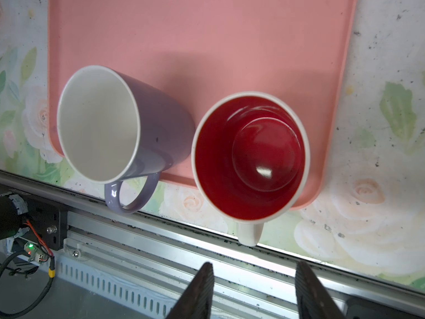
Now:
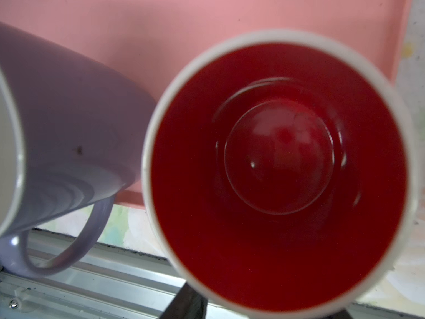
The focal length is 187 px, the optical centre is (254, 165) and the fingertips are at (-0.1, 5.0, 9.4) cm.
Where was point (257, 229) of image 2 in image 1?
[249, 196]
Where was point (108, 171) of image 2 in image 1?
[158, 155]
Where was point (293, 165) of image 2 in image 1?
[274, 160]
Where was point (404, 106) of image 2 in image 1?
[348, 125]
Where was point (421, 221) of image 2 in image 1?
[361, 202]
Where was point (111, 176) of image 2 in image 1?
[160, 158]
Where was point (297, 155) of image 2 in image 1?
[277, 153]
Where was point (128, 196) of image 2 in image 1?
[166, 176]
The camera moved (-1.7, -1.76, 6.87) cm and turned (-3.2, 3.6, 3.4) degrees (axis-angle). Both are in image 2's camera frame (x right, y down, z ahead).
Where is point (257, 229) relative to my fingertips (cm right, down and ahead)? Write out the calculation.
In image 1: (249, 196)
Lens distortion: small
Corrected for the turn = (249, 196) rotated by (3.2, -3.6, -3.4) degrees = (239, 186)
Parallax in y = 186 - 229 = -43 px
Pixels from centre = 186 - 165 = 21 px
Depth = (focal length * move down - pixels from centre * move ahead) / parallax = (187 * (-1.76) - 21 * 6.87) / (-43) = (-329.12 - 144.27) / (-43) = -473.39 / (-43) = 11.0 cm
Right of the camera ≈ 0.2 cm
Down from the camera ≈ 3.5 cm
From the fingertips = (right, down, depth) - fingertips = (0.2, 3.5, 11.0) - (-0.1, 5.0, 9.4) = (0.3, -1.5, 1.6) cm
Between the fingers? no
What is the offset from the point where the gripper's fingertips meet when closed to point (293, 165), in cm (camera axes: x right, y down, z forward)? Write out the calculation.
In image 1: (274, 160)
Lens distortion: small
Corrected for the turn = (274, 160) rotated by (3.2, -3.6, -3.4) degrees = (262, 149)
Parallax in x = 262 - 293 = -31 px
Pixels from centre = 262 - 254 = 8 px
Depth = (focal length * move right - pixels from centre * move ahead) / parallax = (187 * (-1.7) - 8 * 6.87) / (-31) = (-317.9 - 54.96) / (-31) = -372.86 / (-31) = 12.0 cm
Right of the camera = (x - centre x) * depth / focal length = (293 - 254) * 12.0 / 187 = 2.5 cm
Down from the camera = (y - centre y) * depth / focal length = (165 - 165) * 12.0 / 187 = 0.0 cm
From the fingertips = (right, down, depth) - fingertips = (2.5, 0.0, 12.0) - (-0.1, 5.0, 9.4) = (2.6, -5.0, 2.6) cm
Between the fingers? no
